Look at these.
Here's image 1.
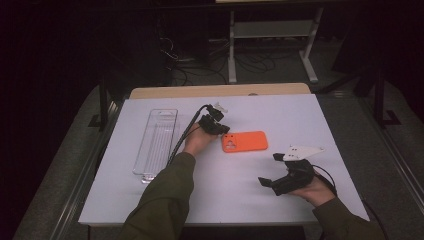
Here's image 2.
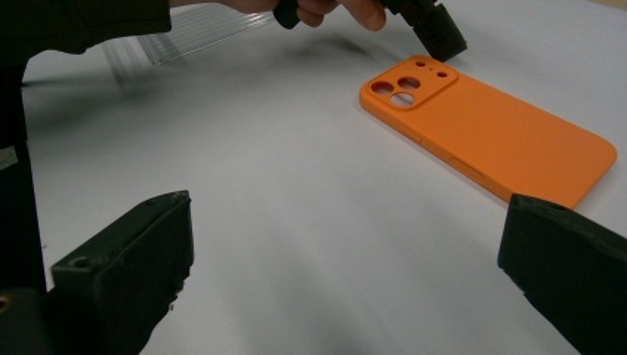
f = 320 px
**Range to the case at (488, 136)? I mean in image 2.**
Approximately 20.4 cm.

